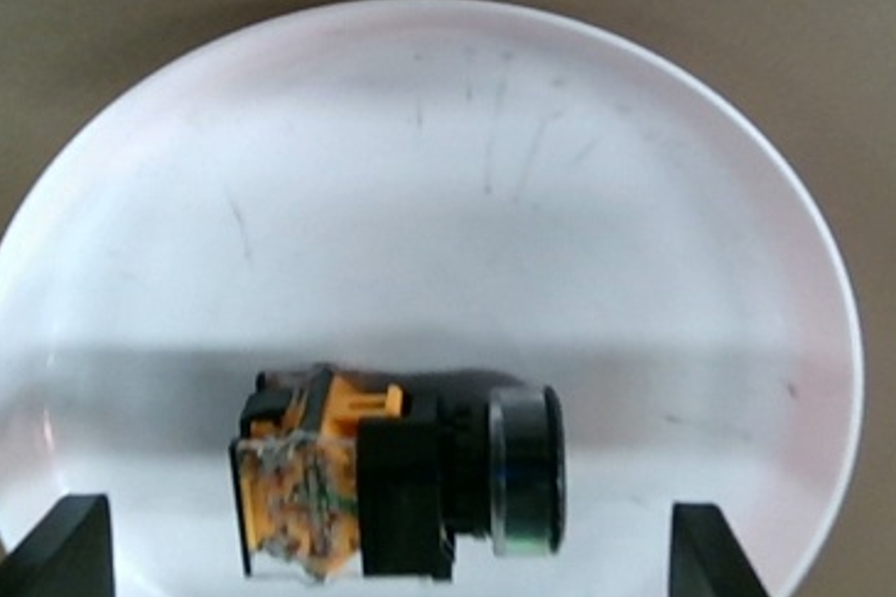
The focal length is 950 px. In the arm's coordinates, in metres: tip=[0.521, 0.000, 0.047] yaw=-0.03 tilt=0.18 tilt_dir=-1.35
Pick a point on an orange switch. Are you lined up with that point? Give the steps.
Orange switch: pixel (401, 472)
Where the gripper would land: (401, 437)
Error right in the picture ≈ 0.000 m
Error up in the picture ≈ -0.005 m
Picture right, in the arm's axes = (cos(yaw), sin(yaw)) = (cos(-0.03), sin(-0.03)) = (1.000, -0.030)
Picture up, in the arm's axes = (-sin(yaw), cos(yaw)) = (0.030, 1.000)
Move = error right × picture right + error up × picture up = 0.000 × (1.000, -0.030) + (-0.005) × (0.030, 1.000) = (0.000, -0.005) m
Target = tip + move = (0.521, 0.000) + (0.000, -0.005) = (0.521, -0.005) m
Distance to move = √(0.000² + (-0.005)²) = 0.005 m
Lined up (within 0.02 m)? 0.005 < 0.02, so yes
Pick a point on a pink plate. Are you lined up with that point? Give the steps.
Pink plate: pixel (411, 178)
Where the gripper would land: (401, 437)
Error right in the picture ≈ 0.004 m
Error up in the picture ≈ 0.048 m
Picture right, in the arm's axes = (cos(yaw), sin(yaw)) = (cos(-0.03), sin(-0.03)) = (1.000, -0.030)
Picture up, in the arm's axes = (-sin(yaw), cos(yaw)) = (0.030, 1.000)
Move = error right × picture right + error up × picture up = 0.004 × (1.000, -0.030) + 0.048 × (0.030, 1.000) = (0.005, 0.048) m
Target = tip + move = (0.521, 0.000) + (0.005, 0.048) = (0.526, 0.048) m
Distance to move = √(0.005² + 0.048²) = 0.048 m
Lined up (within 0.02 m)? 0.048 ≥ 0.02, so no
